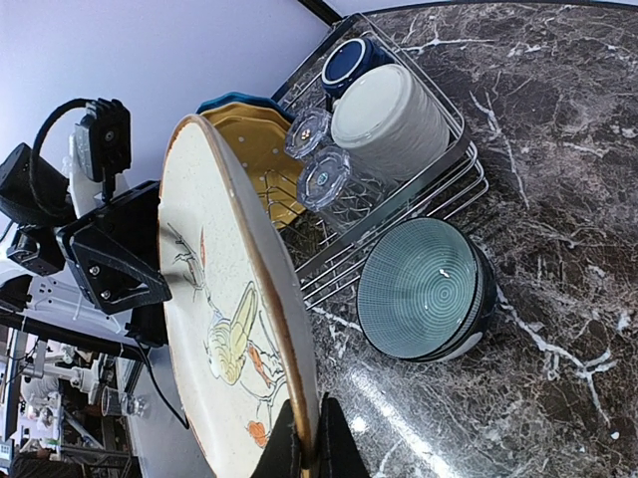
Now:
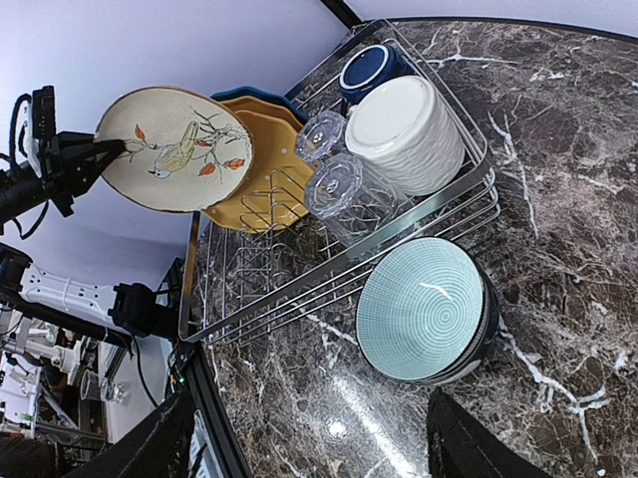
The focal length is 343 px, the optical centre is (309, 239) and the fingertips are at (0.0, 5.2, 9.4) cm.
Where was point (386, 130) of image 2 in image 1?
[368, 120]
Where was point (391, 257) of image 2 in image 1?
[385, 241]
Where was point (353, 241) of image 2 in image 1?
[347, 229]
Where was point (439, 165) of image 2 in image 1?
[424, 148]
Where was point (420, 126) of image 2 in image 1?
[400, 112]
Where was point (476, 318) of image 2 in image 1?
[472, 291]
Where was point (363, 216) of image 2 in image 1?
[357, 206]
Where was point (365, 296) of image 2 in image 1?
[364, 281]
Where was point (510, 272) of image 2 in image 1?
[505, 245]
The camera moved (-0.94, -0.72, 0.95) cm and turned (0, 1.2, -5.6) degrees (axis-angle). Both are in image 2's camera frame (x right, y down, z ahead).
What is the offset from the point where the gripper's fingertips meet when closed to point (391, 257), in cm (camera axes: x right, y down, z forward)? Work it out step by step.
Same point in image 1: (385, 241)
Lens distortion: small
Without the rotation = (385, 241) rotated by (0, -1.2, 5.6) degrees = (377, 248)
Shift in x = 377 - 391 = -14 px
Pixels from centre = 377 - 309 = 68 px
Depth = (focal length × move right - pixels from centre × move ahead) / shift = (343 × (-0.94) - 68 × 0.95) / (-14) = (-322.42 - 64.6) / (-14) = -387.02 / (-14) = 27.6 cm
Right of the camera = (x - centre x) × depth / focal length = (391 - 309) × 27.6 / 343 = 6.6 cm
Down from the camera = (y - centre y) × depth / focal length = (257 - 239) × 27.6 / 343 = 1.4 cm
From the fingertips = (right, down, depth) - fingertips = (6.6, 1.4, 27.6) - (0.0, 5.2, 9.4) = (6.6, -3.8, 18.2) cm
Between the fingers? no
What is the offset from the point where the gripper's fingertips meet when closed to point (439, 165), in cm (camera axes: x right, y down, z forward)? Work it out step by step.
Same point in image 1: (424, 148)
Lens distortion: small
Without the rotation = (424, 148) rotated by (0, -1.2, 5.6) degrees = (424, 160)
Shift in x = 424 - 439 = -15 px
Pixels from centre = 424 - 309 = 115 px
Depth = (focal length × move right - pixels from centre × move ahead) / shift = (343 × (-0.94) - 115 × 0.95) / (-15) = (-322.42 - 109.25) / (-15) = -431.67 / (-15) = 28.8 cm
Right of the camera ≈ 11.6 cm
Down from the camera ≈ -6.6 cm
From the fingertips = (right, down, depth) - fingertips = (11.6, -6.6, 28.8) - (0.0, 5.2, 9.4) = (11.6, -11.8, 19.4) cm
Between the fingers? no
